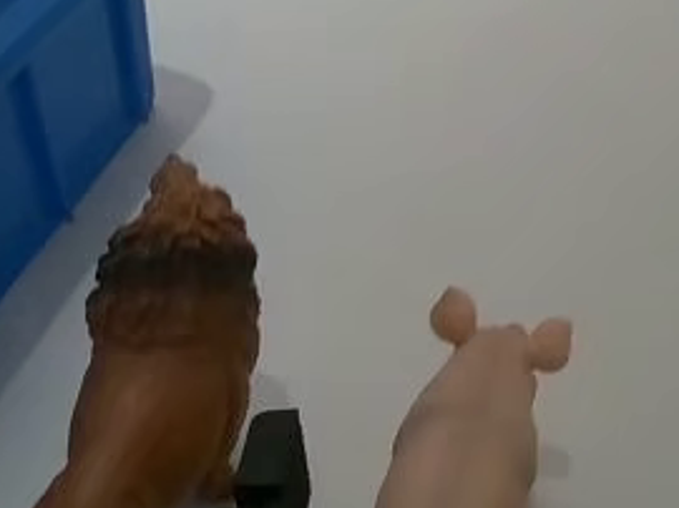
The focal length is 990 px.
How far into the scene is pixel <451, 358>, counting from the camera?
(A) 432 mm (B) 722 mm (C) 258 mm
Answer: (C)
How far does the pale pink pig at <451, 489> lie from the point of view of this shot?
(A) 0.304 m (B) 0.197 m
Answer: (B)
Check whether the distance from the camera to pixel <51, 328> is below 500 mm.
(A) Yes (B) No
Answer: (A)
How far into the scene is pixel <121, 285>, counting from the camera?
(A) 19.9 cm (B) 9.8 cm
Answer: (A)
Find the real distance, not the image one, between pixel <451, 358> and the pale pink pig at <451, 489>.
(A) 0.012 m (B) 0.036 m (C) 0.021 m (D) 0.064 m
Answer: (D)
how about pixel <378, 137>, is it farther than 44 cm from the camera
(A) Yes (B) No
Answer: (B)
